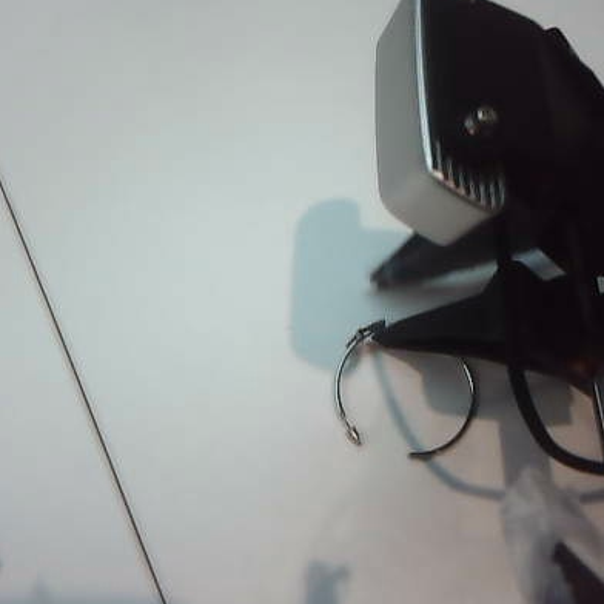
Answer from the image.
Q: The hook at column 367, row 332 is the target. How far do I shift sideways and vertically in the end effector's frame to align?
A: 2.6 cm to the right, 7.8 cm down
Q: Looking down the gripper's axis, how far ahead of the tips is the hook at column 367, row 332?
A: 17.0 cm
